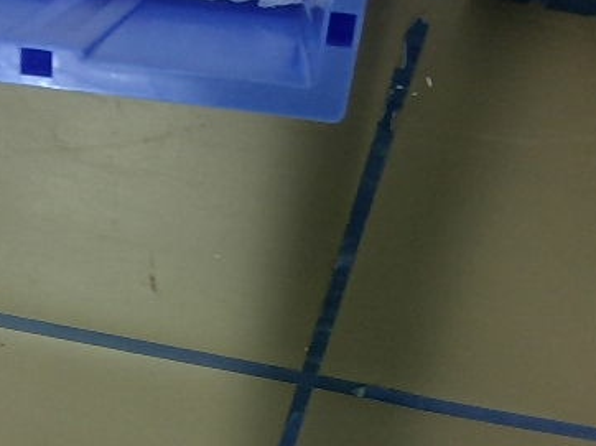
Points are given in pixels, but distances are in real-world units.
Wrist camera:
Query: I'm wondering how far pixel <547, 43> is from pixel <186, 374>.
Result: Approximately 271 mm
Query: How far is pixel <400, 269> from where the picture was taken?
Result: Approximately 433 mm
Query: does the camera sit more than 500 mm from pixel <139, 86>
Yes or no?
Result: No
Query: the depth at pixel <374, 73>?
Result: Approximately 386 mm
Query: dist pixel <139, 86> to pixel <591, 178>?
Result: Approximately 267 mm
